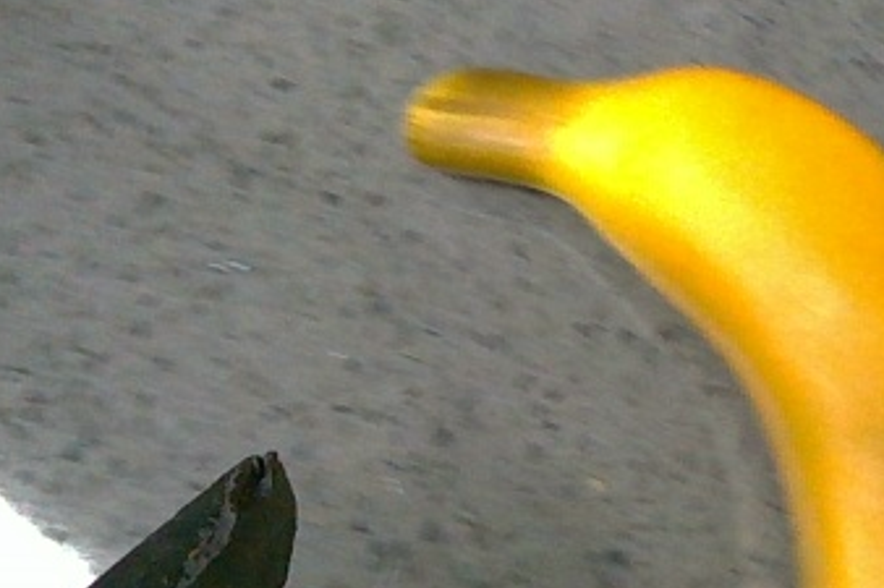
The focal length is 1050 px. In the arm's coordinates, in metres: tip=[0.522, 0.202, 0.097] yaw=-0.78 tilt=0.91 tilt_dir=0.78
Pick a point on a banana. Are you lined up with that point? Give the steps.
Banana: pixel (859, 388)
Where the gripper would land if it went straight down: (637, 542)
Gap right in the image ≈ 0.025 m
Gap up in the image ≈ 0.015 m
Image right, in the arm's axes = (cos(yaw), sin(yaw)) = (cos(-0.78), sin(-0.78)) = (0.711, -0.703)
Image up, in the arm's axes = (-sin(yaw), cos(yaw)) = (0.703, 0.711)
Move = gap right × image right + gap up × image up = 0.025 × (0.711, -0.703) + 0.015 × (0.703, 0.711) = (0.028, -0.007) m
Target = tip + move = (0.522, 0.202) + (0.028, -0.007) = (0.550, 0.195) m
Distance to move = √(0.028² + (-0.007)²) = 0.029 m
Lined up (within 0.02 m)? 0.029 ≥ 0.02, so no
